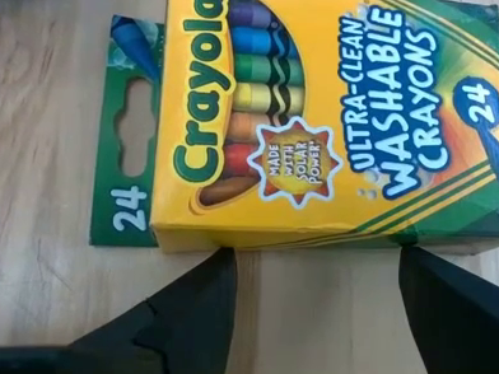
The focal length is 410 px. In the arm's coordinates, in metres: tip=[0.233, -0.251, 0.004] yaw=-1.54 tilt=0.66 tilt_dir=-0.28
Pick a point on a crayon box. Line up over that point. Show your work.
Crayon box: pixel (336, 129)
Going straight down, the gripper lands at: (305, 270)
Gap right in the picture ≈ 0.001 m
Gap up in the picture ≈ 0.032 m
Picture right, in the arm's axes = (cos(yaw), sin(yaw)) = (cos(-1.54), sin(-1.54)) = (0.031, -1.000)
Picture up, in the arm's axes = (-sin(yaw), cos(yaw)) = (1.000, 0.031)
Move = gap right × picture right + gap up × picture up = 0.001 × (0.031, -1.000) + 0.032 × (1.000, 0.031) = (0.032, 0.000) m
Goal = tip + move = (0.233, -0.251) + (0.032, 0.000) = (0.265, -0.251) m
Distance to move = √(0.032² + 0.000²) = 0.032 m
Lined up already (within 0.02 m)? 0.032 ≥ 0.02, so no
